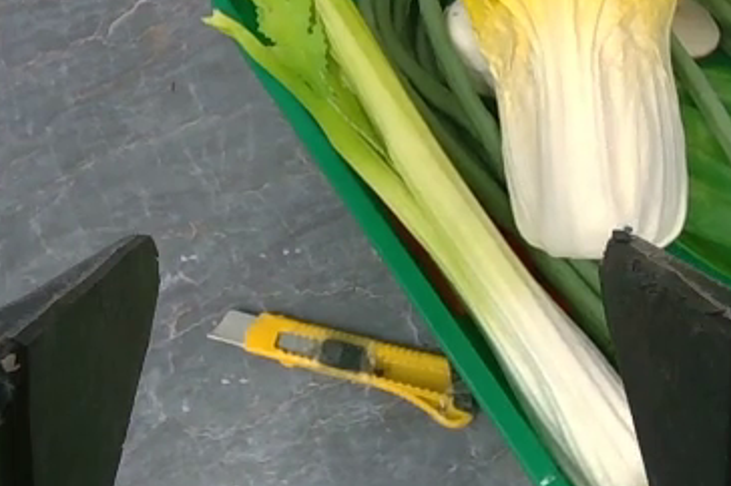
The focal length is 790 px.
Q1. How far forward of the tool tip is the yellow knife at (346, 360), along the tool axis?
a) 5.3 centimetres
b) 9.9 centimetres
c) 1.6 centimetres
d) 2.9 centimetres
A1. b

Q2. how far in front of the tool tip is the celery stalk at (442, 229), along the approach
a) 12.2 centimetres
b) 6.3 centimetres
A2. a

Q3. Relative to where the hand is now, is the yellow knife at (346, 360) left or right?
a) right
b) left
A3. b

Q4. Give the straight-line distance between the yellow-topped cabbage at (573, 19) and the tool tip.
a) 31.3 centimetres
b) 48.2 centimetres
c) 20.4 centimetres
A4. c

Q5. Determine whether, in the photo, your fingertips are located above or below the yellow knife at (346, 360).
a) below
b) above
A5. b

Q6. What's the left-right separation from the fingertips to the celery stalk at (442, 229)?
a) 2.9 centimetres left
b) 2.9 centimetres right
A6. b

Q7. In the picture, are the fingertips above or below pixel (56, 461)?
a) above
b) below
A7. a

